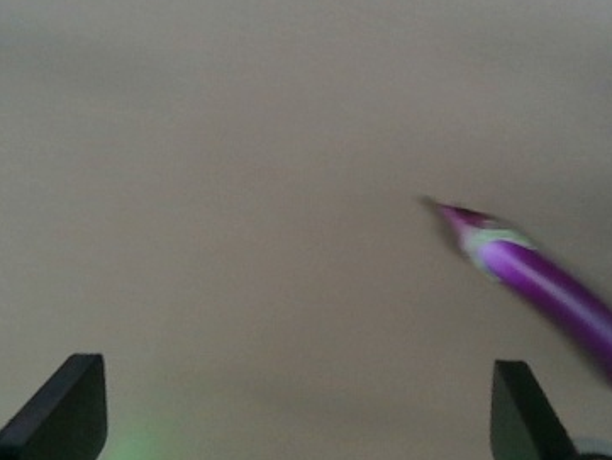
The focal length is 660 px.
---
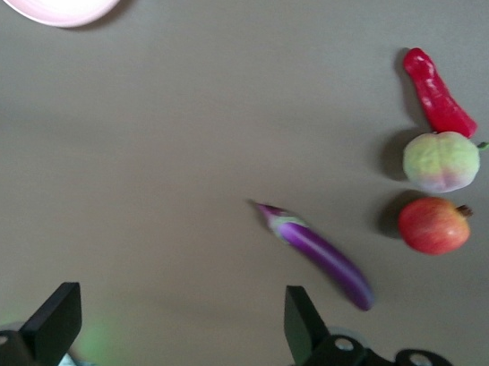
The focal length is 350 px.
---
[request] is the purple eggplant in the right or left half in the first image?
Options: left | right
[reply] right
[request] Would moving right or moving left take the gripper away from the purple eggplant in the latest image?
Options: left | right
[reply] left
